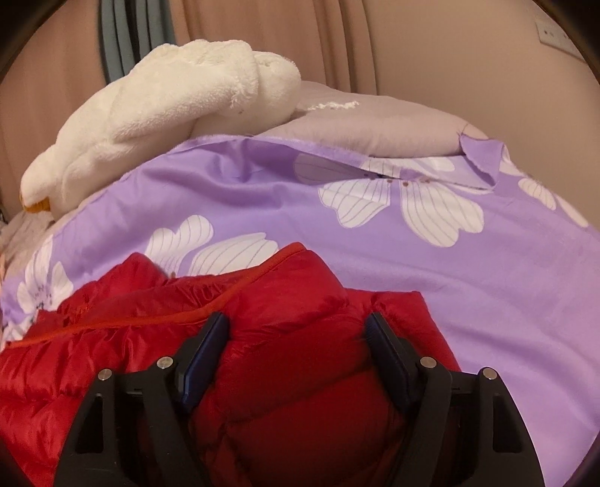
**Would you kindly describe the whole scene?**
A two-fingered gripper is positioned over a red quilted item with orange trim, which lies on purple fabric with a white floral pattern. Behind it are a fluffy white item and a pale pillow-like cushion, with curtains and a beige wall in the background.

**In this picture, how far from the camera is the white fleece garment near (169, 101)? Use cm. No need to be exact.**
around 20 cm

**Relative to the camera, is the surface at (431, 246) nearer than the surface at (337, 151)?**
yes

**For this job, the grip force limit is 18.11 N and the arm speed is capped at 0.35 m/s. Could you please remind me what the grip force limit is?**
The grip force limit is 18.11 N.

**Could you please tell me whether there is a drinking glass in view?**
No, there isn't.

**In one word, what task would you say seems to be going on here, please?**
Grasping

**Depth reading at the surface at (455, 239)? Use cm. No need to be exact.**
around 16 cm

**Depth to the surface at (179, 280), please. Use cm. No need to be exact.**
around 14 cm

